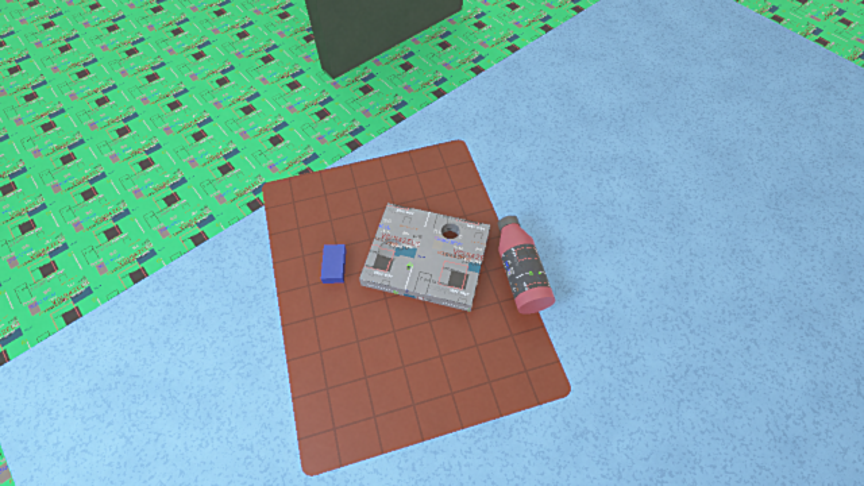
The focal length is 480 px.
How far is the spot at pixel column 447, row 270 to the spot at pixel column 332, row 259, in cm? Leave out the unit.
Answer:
16
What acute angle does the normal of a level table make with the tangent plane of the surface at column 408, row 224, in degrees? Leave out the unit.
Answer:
90
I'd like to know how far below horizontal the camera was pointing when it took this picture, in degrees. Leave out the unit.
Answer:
60
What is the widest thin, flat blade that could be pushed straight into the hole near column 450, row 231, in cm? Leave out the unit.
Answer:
3
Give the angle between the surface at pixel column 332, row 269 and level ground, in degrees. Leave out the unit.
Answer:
0
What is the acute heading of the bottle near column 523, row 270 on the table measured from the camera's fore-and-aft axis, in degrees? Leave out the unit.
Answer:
12
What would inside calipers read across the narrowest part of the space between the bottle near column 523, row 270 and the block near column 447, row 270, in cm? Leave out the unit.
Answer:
1
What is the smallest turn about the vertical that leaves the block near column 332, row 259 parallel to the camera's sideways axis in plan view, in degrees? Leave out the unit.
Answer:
88
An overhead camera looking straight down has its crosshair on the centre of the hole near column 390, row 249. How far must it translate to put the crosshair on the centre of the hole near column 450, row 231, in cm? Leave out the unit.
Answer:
9
